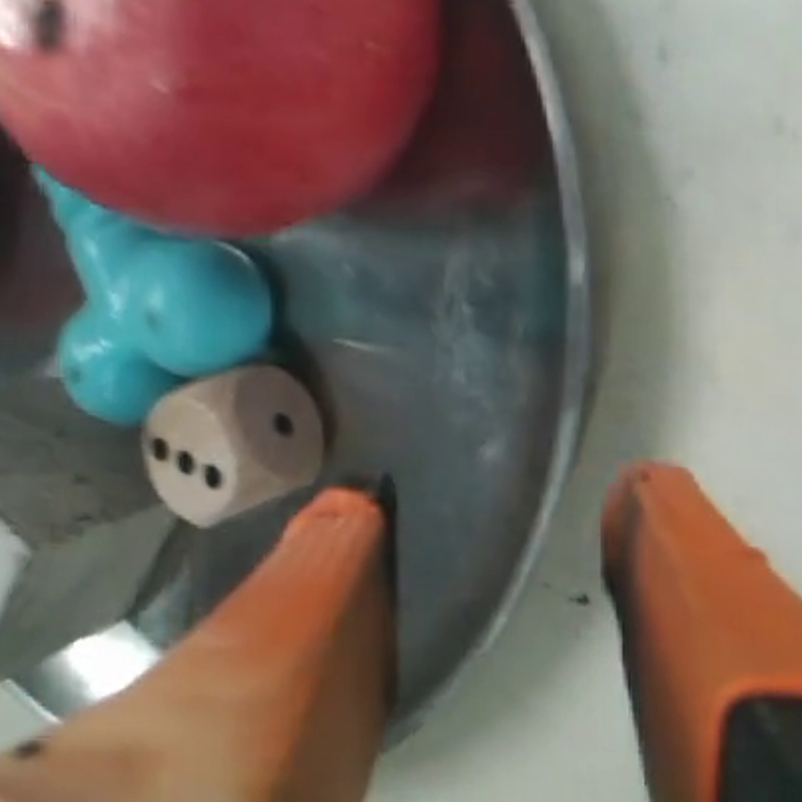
1. Would a gripper entering from the right border of the photo reach the apple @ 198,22 sooner than one entering from the left border?
no
2. Where would you grab the die @ 234,441, its right or left side, to pull it out toward the nearest side edge of the image?
left
